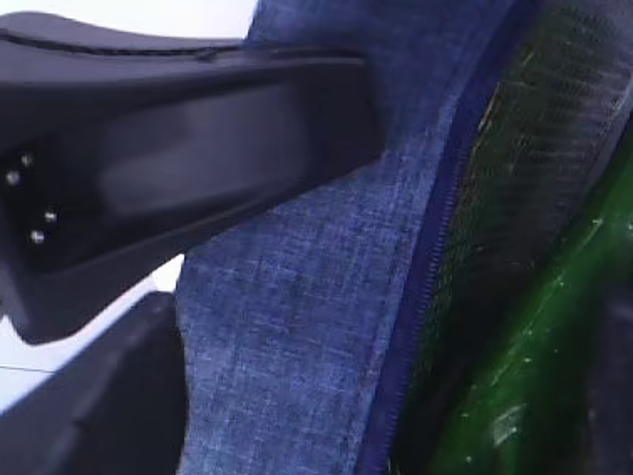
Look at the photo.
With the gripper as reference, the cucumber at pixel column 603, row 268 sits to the right.
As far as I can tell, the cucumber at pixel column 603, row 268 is 0.209 metres from the camera.
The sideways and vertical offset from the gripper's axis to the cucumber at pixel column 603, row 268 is 0.058 metres right and 0.036 metres down.
